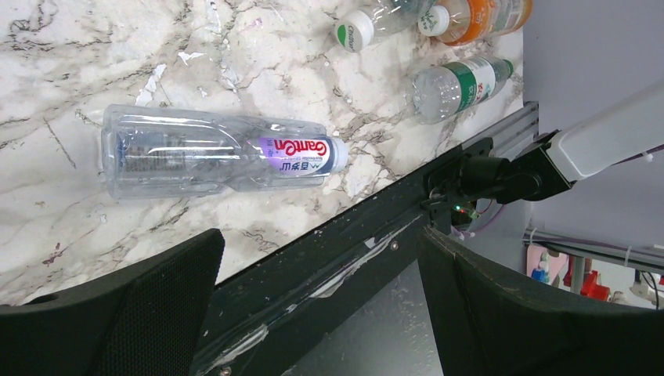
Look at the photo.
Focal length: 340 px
Operator check: the orange bottle located at column 460, row 21 left or right of TCP? Answer in a sentence.
Answer: I'd say right.
Tell me if the tool tip is pointed at the white-capped bottle located at column 178, row 153 with no more than 5 cm of miss. Yes or no?
Answer: no
fingertips to the white-capped bottle located at column 178, row 153, forward component along the gripper's pointing direction only? Tell me briefly.
Answer: Still 6.8 cm.
